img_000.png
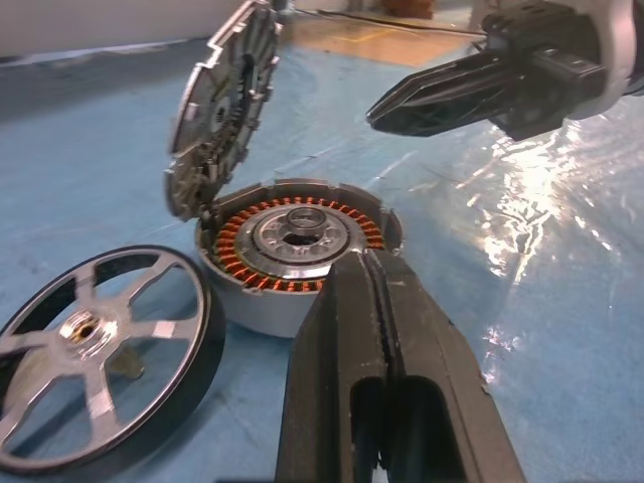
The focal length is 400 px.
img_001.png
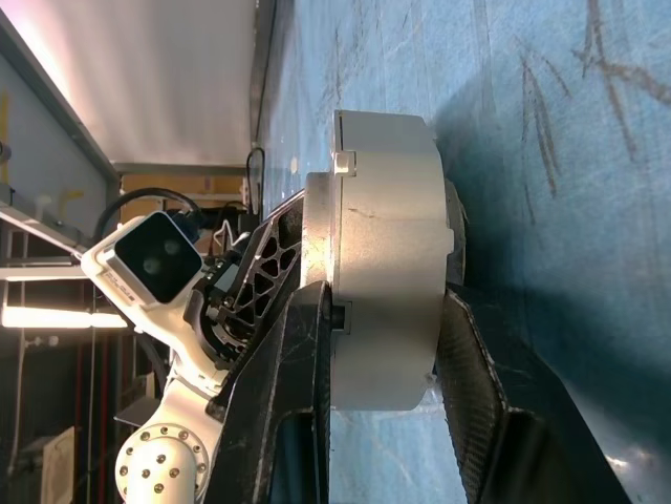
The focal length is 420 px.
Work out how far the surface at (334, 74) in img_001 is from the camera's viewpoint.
Roughly 27.8cm.

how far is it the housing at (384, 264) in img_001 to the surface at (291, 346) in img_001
Around 2.8cm.

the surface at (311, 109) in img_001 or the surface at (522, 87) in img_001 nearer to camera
The closer one is the surface at (522, 87) in img_001.

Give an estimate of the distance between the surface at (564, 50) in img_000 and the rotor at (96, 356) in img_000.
Approximately 23.3cm.

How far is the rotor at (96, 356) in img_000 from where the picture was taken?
Roughly 12.3cm from the viewpoint.

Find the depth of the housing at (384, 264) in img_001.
Approximately 8.7cm.

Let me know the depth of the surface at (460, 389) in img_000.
5.9cm from the camera.

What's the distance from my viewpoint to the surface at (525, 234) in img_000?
Somewhere near 24.3cm.

